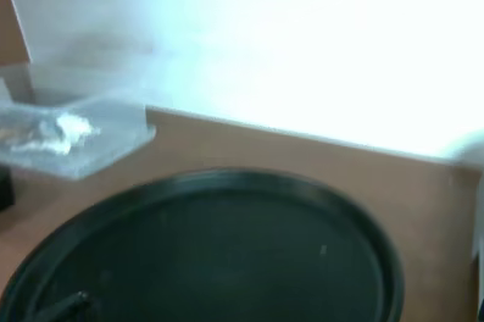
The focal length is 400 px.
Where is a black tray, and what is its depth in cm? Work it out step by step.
Location: (235, 267)
Endpoints: (13, 278), (402, 281)
Apparent span = √((402 − 13)² + (281 − 278)²) = 389 px
Real span ≈ 36.0 cm
Distance = focal length × real span ÷ apparent span = 400 × 36.0 ÷ 389 = 37.0 cm
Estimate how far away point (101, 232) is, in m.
0.453
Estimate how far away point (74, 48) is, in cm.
87.9
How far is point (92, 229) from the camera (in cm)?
45.4
